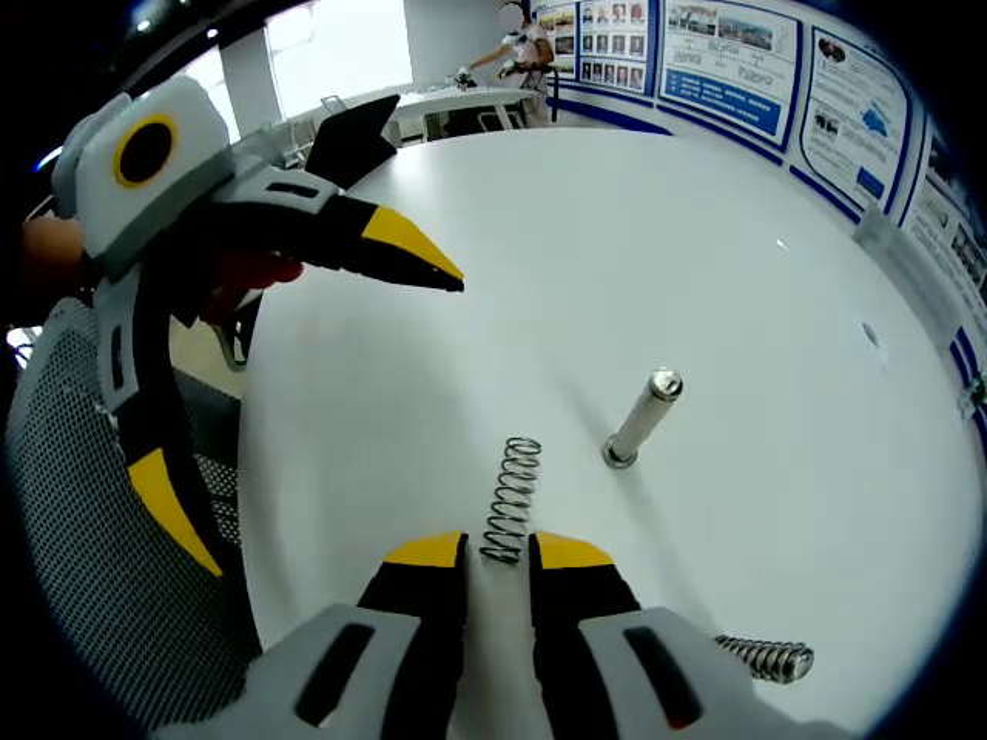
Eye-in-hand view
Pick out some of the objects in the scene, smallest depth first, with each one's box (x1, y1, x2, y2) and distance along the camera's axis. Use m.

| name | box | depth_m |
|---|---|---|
| silver metal pin | [601, 368, 683, 469] | 0.092 |
| metal spring | [480, 436, 541, 566] | 0.137 |

